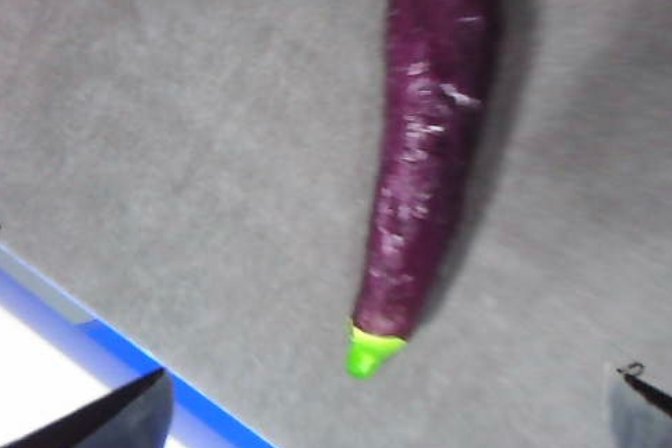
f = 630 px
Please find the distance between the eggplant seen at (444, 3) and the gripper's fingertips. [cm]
13.9 centimeters
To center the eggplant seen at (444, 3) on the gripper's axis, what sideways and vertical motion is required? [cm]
right 1.6 centimeters, then up 7.7 centimeters
